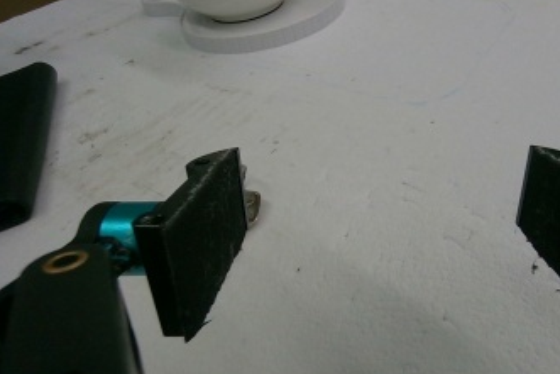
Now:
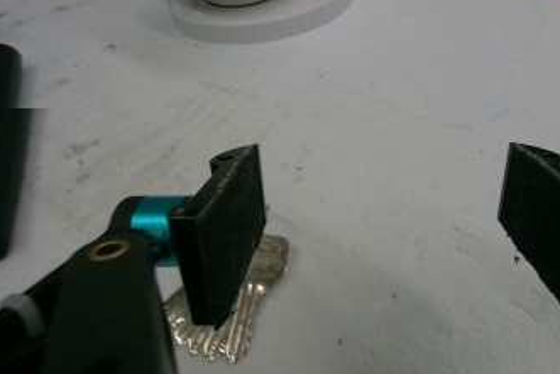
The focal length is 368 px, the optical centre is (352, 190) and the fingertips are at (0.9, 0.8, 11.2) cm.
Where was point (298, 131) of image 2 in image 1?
[284, 119]
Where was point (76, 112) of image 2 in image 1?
[96, 112]
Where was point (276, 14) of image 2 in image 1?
[272, 25]
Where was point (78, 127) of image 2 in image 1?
[93, 121]
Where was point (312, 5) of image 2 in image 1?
[304, 17]
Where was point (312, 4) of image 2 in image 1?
[304, 15]
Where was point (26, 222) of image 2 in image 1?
[46, 193]
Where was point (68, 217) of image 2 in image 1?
[81, 188]
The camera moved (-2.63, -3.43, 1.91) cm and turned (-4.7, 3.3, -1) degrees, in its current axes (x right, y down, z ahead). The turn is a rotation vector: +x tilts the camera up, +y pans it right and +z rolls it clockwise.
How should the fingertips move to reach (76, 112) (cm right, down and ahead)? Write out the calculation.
In image 1: (96, 112)
Lens distortion: small
With the camera's turn undone = (96, 112) rotated by (4.7, -3.3, 1) degrees = (59, 71)
Disparity in y = 71 - 112 = -41 px
Pixels from centre = 71 - 190 = -119 px
Depth = (focal length × move down - pixels from centre × move ahead) / disparity = (368 × (-3.43) - (-119) × 1.91) / (-41) = (-1262.24 - (-227.29)) / (-41) = -1034.95 / (-41) = 25.2 cm
Right of the camera ≈ -19.1 cm
Down from the camera ≈ -5.4 cm
Offset = (right, down, depth) - fingertips = (-19.1, -5.4, 25.2) - (0.9, 0.8, 11.2) = (-20.0, -6.2, 14.0) cm
Between the fingers? no
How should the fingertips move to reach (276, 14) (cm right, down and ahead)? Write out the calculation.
In image 1: (272, 25)
Lens distortion: small
With the camera's turn undone = (272, 25) rotated by (4.7, -3.3, 1) degrees = (249, -17)
Disparity in y = -17 - 14 = -31 px
Pixels from centre = -17 - 190 = -207 px
Depth = (focal length × move down - pixels from centre × move ahead) / disparity = (368 × (-3.43) - (-207) × 1.91) / (-31) = (-1262.24 - (-395.37)) / (-31) = -866.87 / (-31) = 28.0 cm
Right of the camera = (x - centre x) × depth / focal length = (276 - 352) × 28.0 / 368 = -5.8 cm
Down from the camera = (y - centre y) × depth / focal length = (14 - 190) × 28.0 / 368 = -13.4 cm
Offset = (right, down, depth) - fingertips = (-5.8, -13.4, 28.0) - (0.9, 0.8, 11.2) = (-6.7, -14.2, 16.8) cm
Between the fingers? no
